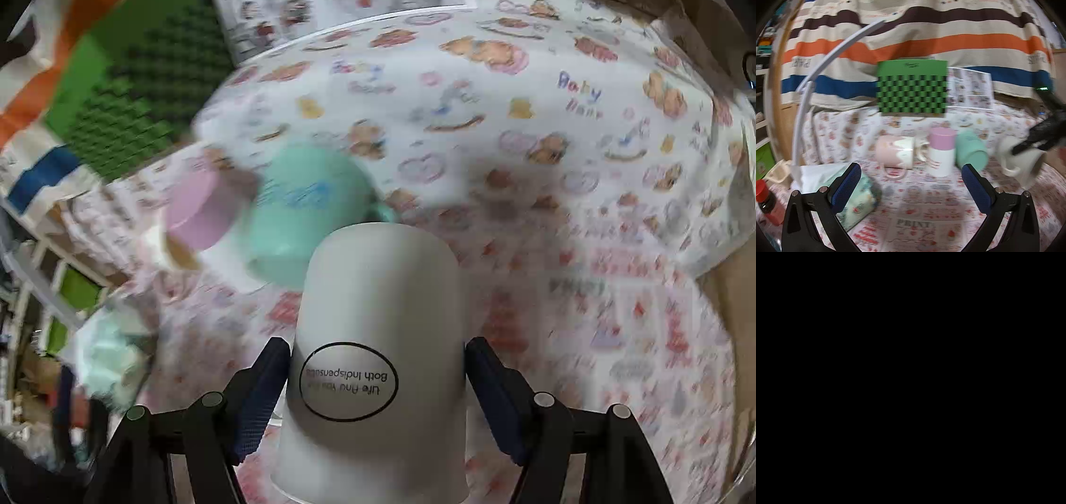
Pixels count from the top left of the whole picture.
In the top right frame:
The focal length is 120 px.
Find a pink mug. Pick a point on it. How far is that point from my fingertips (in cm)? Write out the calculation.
Where the fingertips would meet: at (910, 160), depth ≈ 13.1 cm
Pink mug: at (894, 153), depth ≈ 27.0 cm
Ahead = object depth − fingertip depth = 27.0 − 13.1 = 13.9 cm
Right of the fingertips ≈ -3.5 cm
Down from the fingertips ≈ 1.9 cm
Straight-line distance = √(ahead² + right² + down²) = √(13.9² + (-3.5)² + 1.9²) = 14.5 cm
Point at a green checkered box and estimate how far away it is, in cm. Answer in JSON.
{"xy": [911, 89], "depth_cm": 27.4}
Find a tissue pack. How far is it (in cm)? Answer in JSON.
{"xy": [857, 201], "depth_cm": 15.2}
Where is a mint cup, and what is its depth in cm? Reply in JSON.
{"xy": [971, 151], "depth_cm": 24.4}
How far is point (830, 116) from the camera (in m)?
0.34
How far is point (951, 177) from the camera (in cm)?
26.5
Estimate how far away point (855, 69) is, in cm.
31.1
